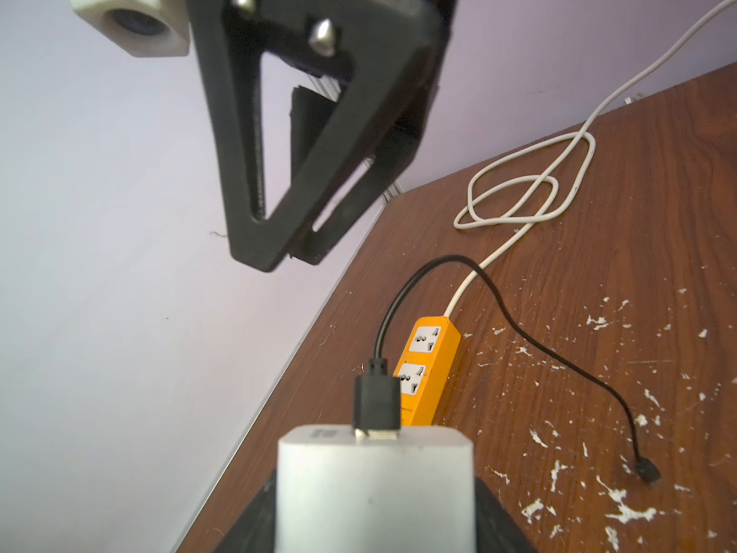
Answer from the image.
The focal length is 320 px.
> I'd like the distance from the camera to the spot at pixel (x=157, y=82). [meters] Round it.
Relative to the camera, the spot at pixel (x=157, y=82) sits at a depth of 0.50m.
> The spot at pixel (x=143, y=178) — depth (meters)? Round it.
Looking through the camera, the spot at pixel (x=143, y=178) is about 0.48m away.
> Report the point-to-point distance between the spot at pixel (x=288, y=249) and the spot at pixel (x=550, y=246). [meters] Round it.
The actual distance between the spot at pixel (x=288, y=249) and the spot at pixel (x=550, y=246) is close to 0.37m.
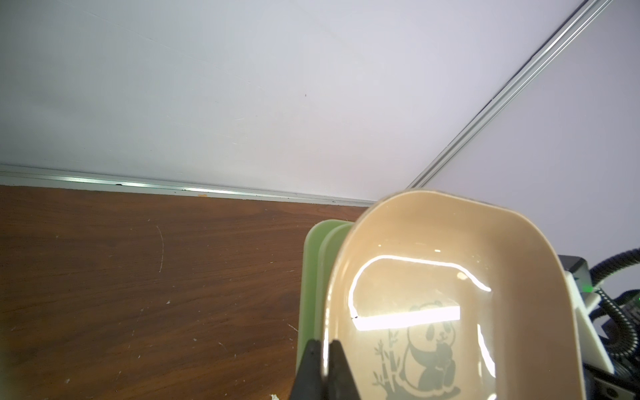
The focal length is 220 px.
> I'd like the distance from the camera to the spot at pixel (x=131, y=352). [meters] Round it.
Relative to the camera, the spot at pixel (x=131, y=352) sits at a depth of 0.22m.
> The spot at pixel (x=203, y=140) — depth (meters)? Round it.
Looking through the camera, the spot at pixel (x=203, y=140) is about 0.35m away.
> Report the point-to-point distance between the spot at pixel (x=75, y=200) and the spot at pixel (x=136, y=22). [meters] Round it.
The actual distance between the spot at pixel (x=75, y=200) and the spot at pixel (x=136, y=22) is close to 0.21m.
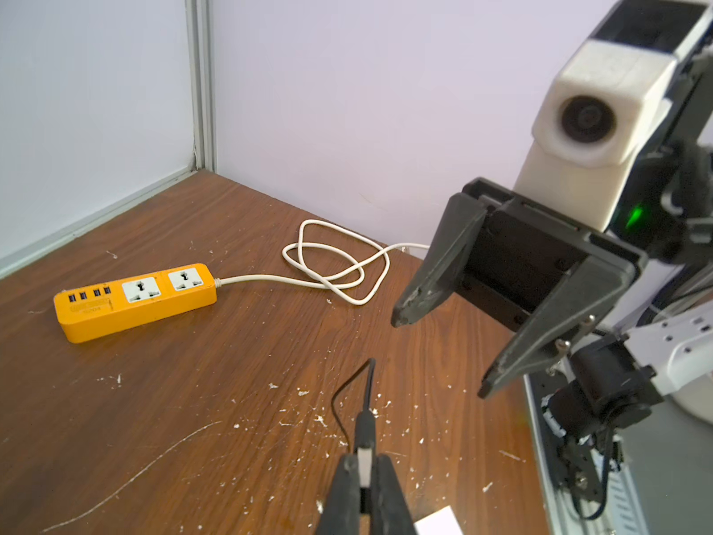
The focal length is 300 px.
> I'd like the distance from the camera to the spot at pixel (x=156, y=125). [meters] Round it.
Relative to the camera, the spot at pixel (x=156, y=125) sits at a depth of 0.55m.
> The spot at pixel (x=117, y=195) — depth (meters)? Round it.
Looking through the camera, the spot at pixel (x=117, y=195) is about 0.52m away.
> Report the point-to-point distance between the spot at pixel (x=117, y=195) and the spot at pixel (x=156, y=125). [meters] Round it.
The actual distance between the spot at pixel (x=117, y=195) and the spot at pixel (x=156, y=125) is close to 0.13m.
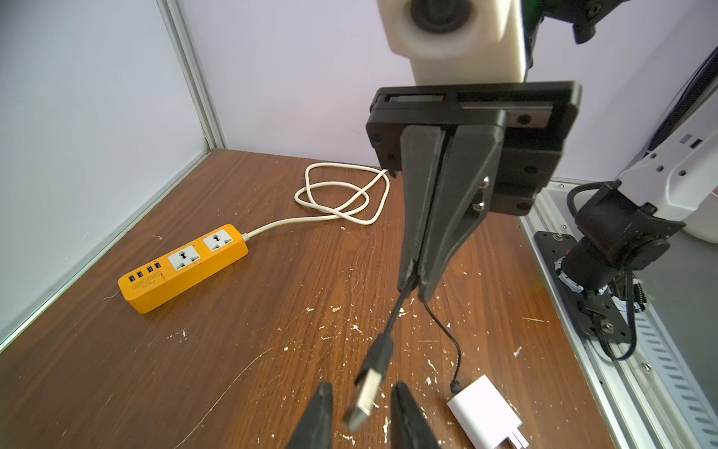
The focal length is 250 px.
> I'd like the distance from the camera to the spot at pixel (x=410, y=379). [meters] Round it.
Relative to the camera, the spot at pixel (x=410, y=379) sits at a depth of 0.30m.
> The spot at pixel (x=244, y=354) — depth (meters)? Round it.
Looking through the camera, the spot at pixel (x=244, y=354) is about 0.31m away.
> Report the point-to-point distance between the spot at pixel (x=126, y=15) and the spot at pixel (x=217, y=39). [meters] Round it.
The actual distance between the spot at pixel (x=126, y=15) and the spot at pixel (x=217, y=39) is close to 0.14m.
